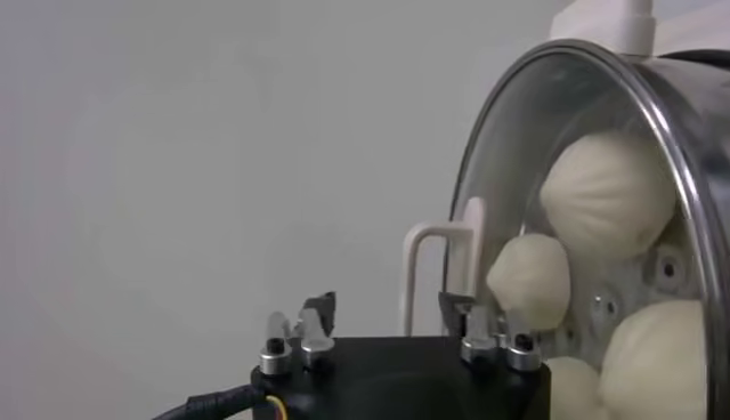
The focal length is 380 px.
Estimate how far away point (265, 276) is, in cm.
58.2
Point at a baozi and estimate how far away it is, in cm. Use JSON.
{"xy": [528, 277], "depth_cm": 28.1}
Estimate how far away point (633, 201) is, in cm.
19.6
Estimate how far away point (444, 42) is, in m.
0.541
